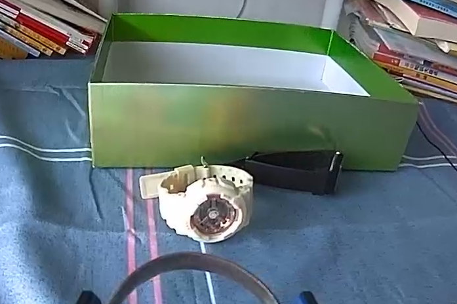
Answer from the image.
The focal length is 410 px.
Prompt: Can you estimate how wide the cream watch actually is? Round it.
Response: 0.06 meters

Prompt: How distant is the green box at pixel (x=178, y=88) from the cream watch at pixel (x=203, y=204)? Round it.
Response: 0.09 meters

